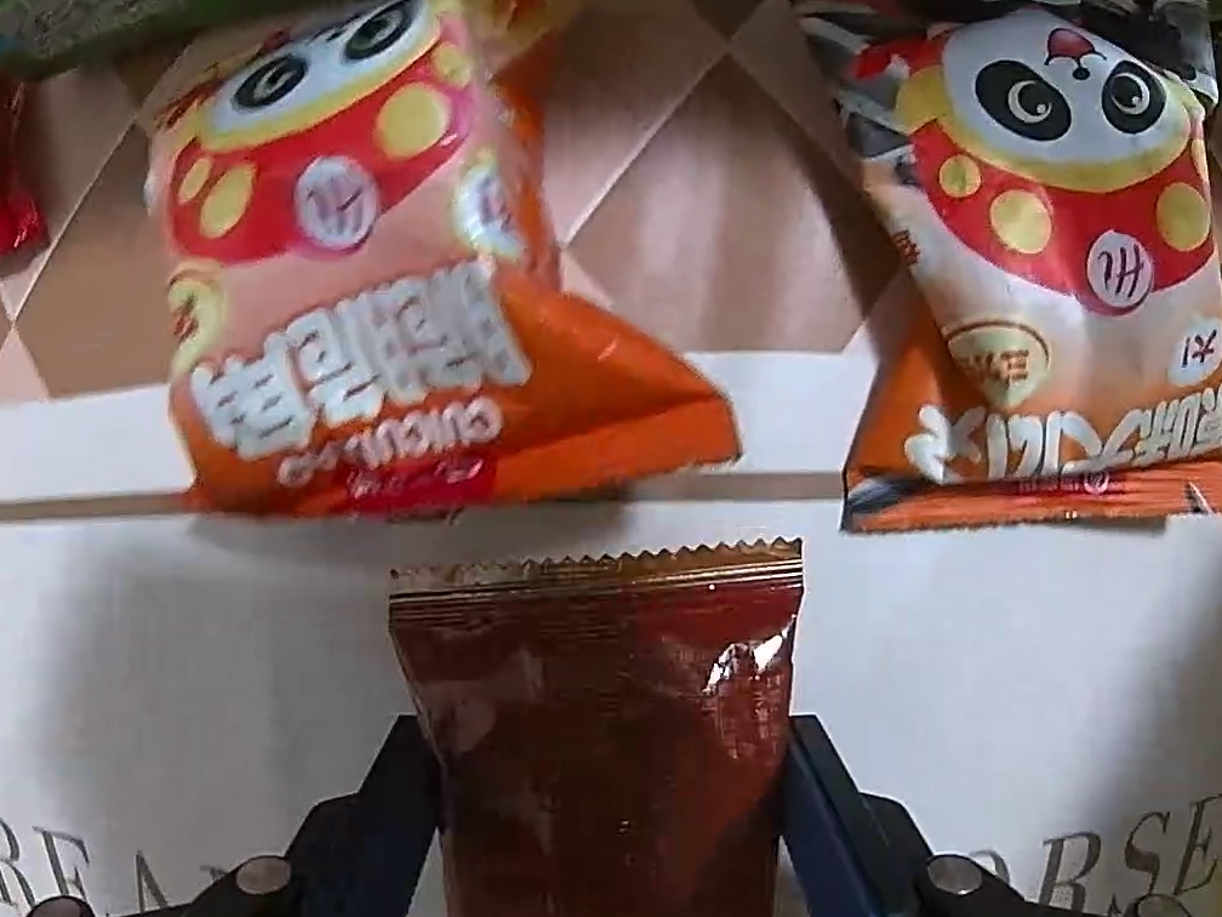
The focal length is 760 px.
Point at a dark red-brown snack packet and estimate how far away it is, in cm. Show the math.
Position in the image: (600, 708)
Endpoints: (444, 796), (779, 770)
Size in pixels = sqrt((779 - 444)^2 + (796 - 770)^2) = 336 px
Physical size: about 4.8 cm
Distance = focal length * physical size / size in pixels = 760 * 4.8 / 336 = 10.9 cm
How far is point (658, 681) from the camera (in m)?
0.10
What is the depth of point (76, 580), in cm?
12.0
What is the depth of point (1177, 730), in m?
0.13
